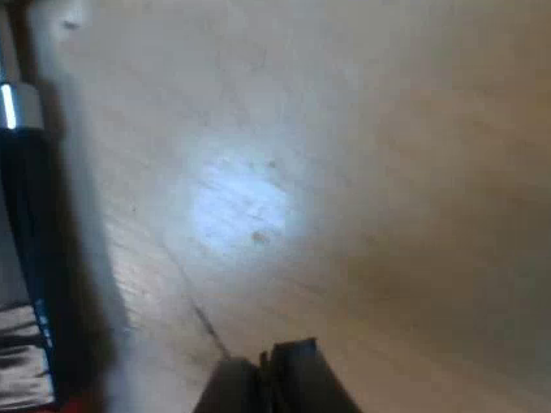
Depth to point (80, 74), please. Measure in centimetres. Reply in plain English.
The depth is 20.9 cm.
Say the depth of point (268, 278). Measure in centimetres. Reply in plain English.
Roughly 20.8 cm.
Say the depth of point (116, 390). Measure in centimetres. Reply in plain English.
It's roughly 21.5 cm from the lens.
Work out whether point (322, 395) or point (110, 312) is the more distant one. Reply in plain English.
Point (110, 312) is the farther one.
What's the depth of point (422, 398) in this frame (centimetres)? Reply in plain English.
Its depth is about 20.6 cm.
Checking: how far is point (84, 390) from my camera right now (centimetres)? Reply in plain English.
About 21.4 cm.
